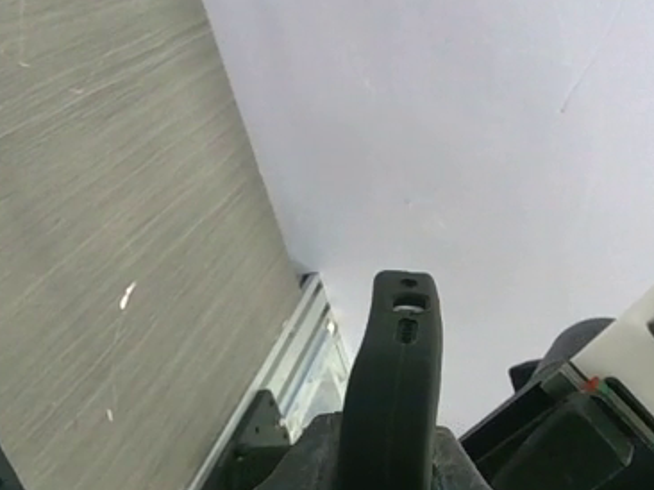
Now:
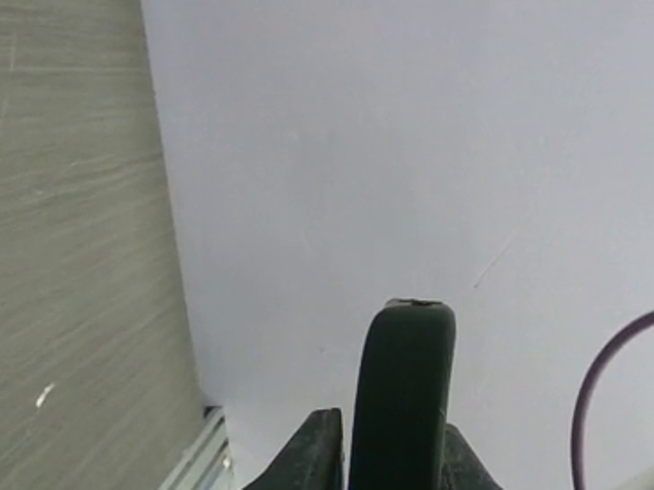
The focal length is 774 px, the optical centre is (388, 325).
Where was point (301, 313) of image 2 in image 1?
[380, 168]
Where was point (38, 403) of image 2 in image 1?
[122, 305]
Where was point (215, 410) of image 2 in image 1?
[311, 277]
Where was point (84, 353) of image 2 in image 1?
[161, 246]
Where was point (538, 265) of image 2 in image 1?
[631, 77]
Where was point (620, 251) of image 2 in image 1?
out of view
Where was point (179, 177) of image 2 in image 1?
[231, 43]
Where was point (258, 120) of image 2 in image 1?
out of view
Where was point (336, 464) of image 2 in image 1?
on the gripper
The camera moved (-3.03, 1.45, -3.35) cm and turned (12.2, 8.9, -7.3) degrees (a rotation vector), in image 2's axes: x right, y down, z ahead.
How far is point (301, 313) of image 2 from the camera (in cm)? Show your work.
In image 1: (380, 168)
Lens distortion: small
With the camera's turn undone = (380, 168) rotated by (-12.2, -8.9, 7.3) degrees = (269, 327)
Disparity in x = 269 - 301 = -32 px
Pixels from centre = 269 - 388 = -119 px
Depth = (focal length * move right - pixels from centre * move ahead) / disparity = (774 * (-3.03) - (-119) * (-3.35)) / (-32) = (-2345.22 - 398.65) / (-32) = -2743.87 / (-32) = 85.7 cm
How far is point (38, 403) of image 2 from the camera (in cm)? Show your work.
In image 1: (122, 305)
Lens distortion: small
With the camera's turn undone = (122, 305) rotated by (-12.2, -8.9, 7.3) degrees = (-32, 431)
Disparity in x = -32 - 38 = -70 px
Pixels from centre = -32 - 388 = -420 px
Depth = (focal length * move right - pixels from centre * move ahead) / disparity = (774 * (-3.03) - (-420) * (-3.35)) / (-70) = (-2345.22 - 1407) / (-70) = -3752.22 / (-70) = 53.6 cm
